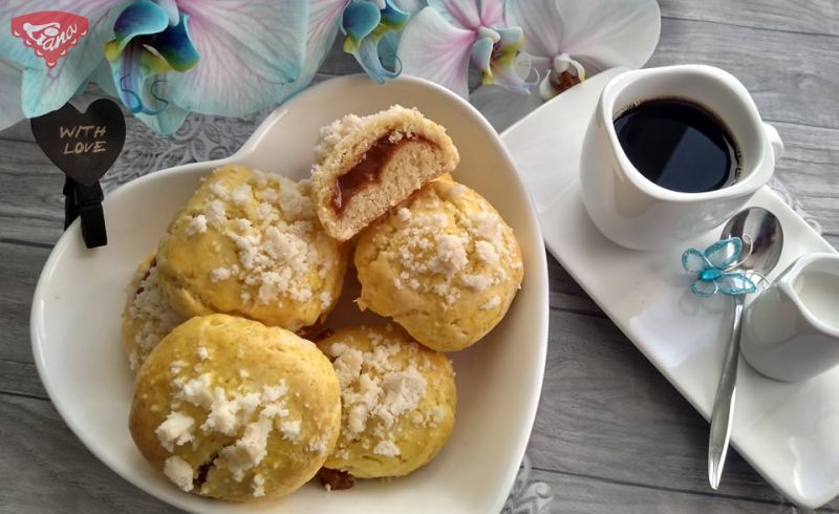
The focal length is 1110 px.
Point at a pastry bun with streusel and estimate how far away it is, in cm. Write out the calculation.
Location: (236, 408)
Endpoints: (133, 398), (339, 421)
Size in the image = √((339 − 133)² + (421 − 398)²) = 207 px
True size ≈ 7.5 cm
Depth = focal length × true size ÷ size in the image = 1110 × 7.5 ÷ 207 = 40.2 cm
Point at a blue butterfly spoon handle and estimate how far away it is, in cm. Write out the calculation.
Location: (762, 265)
Endpoints: (712, 486), (762, 209)
Size in the image = √((762 − 712)² + (486 − 209)²) = 281 px
True size ≈ 12.2 cm
Depth = focal length × true size ÷ size in the image = 1110 × 12.2 ÷ 281 = 48.2 cm
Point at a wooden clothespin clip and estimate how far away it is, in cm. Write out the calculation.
Location: (83, 158)
Endpoints: (74, 107), (89, 247)
Size in the image = √((89 − 74)² + (247 − 107)²) = 141 px
True size ≈ 5.5 cm
Depth = focal length × true size ÷ size in the image = 1110 × 5.5 ÷ 141 = 43.3 cm
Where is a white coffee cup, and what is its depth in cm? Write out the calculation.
Location: (649, 199)
Endpoints: (593, 218), (750, 97)
Size in the image = √((750 − 593)² + (218 − 97)²) = 198 px
True size ≈ 8.2 cm
Depth = focal length × true size ÷ size in the image = 1110 × 8.2 ÷ 198 = 46.0 cm
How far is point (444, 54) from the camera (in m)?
0.497
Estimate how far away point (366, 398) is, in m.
0.423
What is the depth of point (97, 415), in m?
0.428
